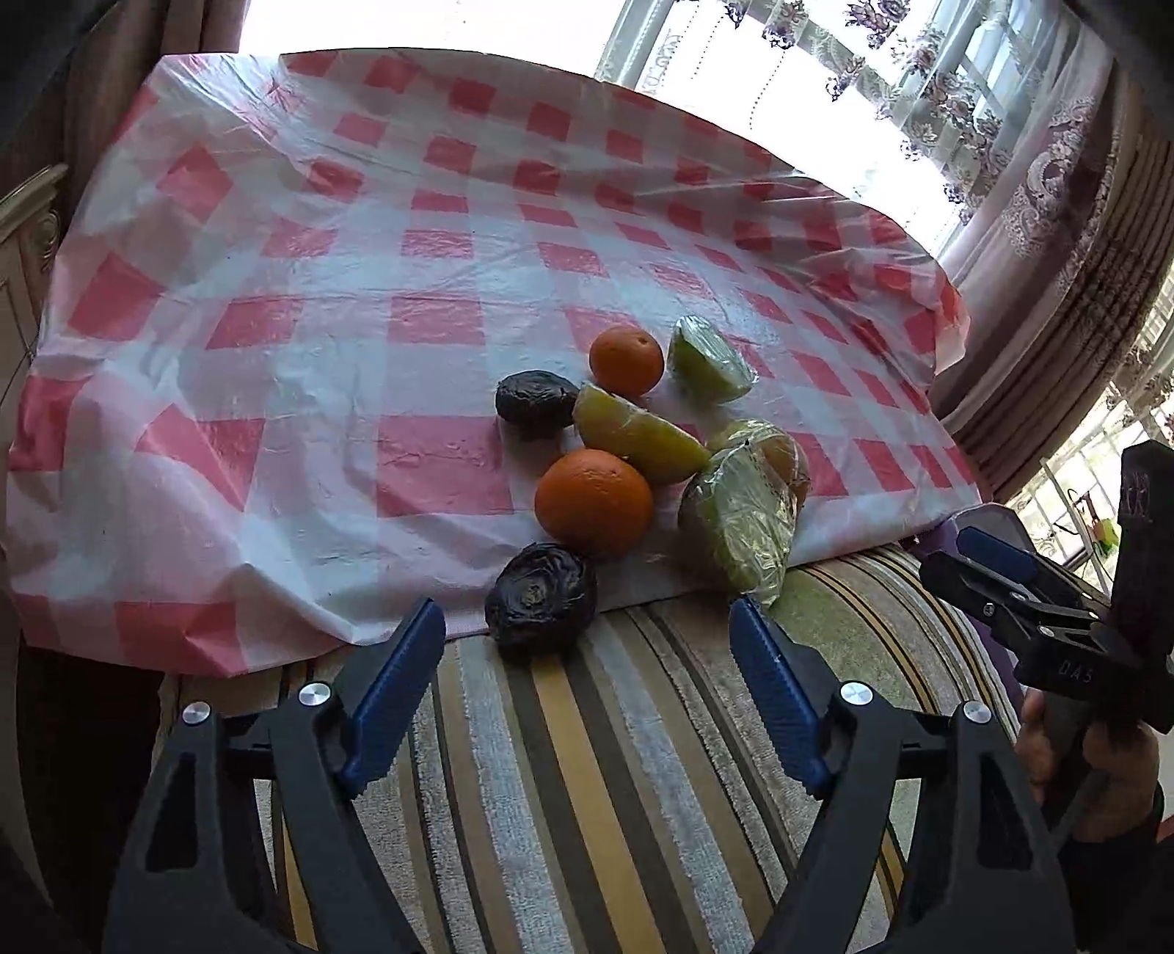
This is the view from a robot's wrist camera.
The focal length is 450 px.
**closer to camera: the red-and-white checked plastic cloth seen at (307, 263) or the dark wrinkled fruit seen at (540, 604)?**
dark wrinkled fruit

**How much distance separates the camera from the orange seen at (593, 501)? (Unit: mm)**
152

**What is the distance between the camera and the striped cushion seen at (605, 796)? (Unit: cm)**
10.4

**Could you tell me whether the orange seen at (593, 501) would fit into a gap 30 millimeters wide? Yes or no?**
No

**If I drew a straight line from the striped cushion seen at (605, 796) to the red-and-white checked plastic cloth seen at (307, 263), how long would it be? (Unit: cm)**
34.5

